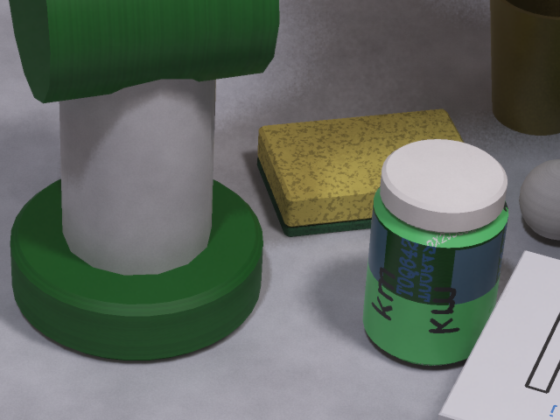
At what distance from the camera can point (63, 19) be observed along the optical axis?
2.706ft

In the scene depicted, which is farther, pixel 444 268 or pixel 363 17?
pixel 363 17

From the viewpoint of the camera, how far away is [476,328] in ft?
3.053

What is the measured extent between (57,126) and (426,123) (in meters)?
0.209

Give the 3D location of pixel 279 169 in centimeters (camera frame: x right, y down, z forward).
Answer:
(0.0, -2.2, 102.6)

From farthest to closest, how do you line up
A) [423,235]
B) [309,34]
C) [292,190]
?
[309,34] → [292,190] → [423,235]

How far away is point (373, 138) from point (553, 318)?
0.233m

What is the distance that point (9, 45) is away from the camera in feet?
3.814

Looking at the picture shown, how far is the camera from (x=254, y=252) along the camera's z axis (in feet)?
3.128

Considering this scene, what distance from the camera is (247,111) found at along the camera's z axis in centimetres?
111.7

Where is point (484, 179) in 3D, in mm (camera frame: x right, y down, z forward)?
(95, -14, 903)

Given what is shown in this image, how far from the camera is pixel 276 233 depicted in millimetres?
1023

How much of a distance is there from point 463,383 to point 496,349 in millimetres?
28

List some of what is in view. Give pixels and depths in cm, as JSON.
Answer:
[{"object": "sponge", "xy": [337, 165], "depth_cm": 103.1}]

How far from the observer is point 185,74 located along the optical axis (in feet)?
2.856

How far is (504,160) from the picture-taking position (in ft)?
3.570

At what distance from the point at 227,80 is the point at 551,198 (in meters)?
0.232

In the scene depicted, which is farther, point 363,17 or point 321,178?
point 363,17
